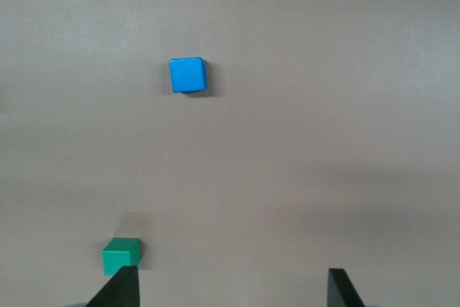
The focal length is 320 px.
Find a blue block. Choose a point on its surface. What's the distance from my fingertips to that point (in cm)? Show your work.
Where the fingertips would meet: pixel (236, 276), depth ≈ 16.4 cm
Blue block: pixel (187, 70), depth ≈ 48.6 cm
Forward = object depth − fingertip depth = 48.6 − 16.4 = 32.2 cm
Right of the fingertips ≈ -9.5 cm
Down from the fingertips ≈ -19.3 cm
Straight-line distance = √(forward² + right² + down²) = √(32.2² + (-9.5)² + (-19.3)²) = 38.7 cm
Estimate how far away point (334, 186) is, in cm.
58.7
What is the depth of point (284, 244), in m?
0.611
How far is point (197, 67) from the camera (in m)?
0.485
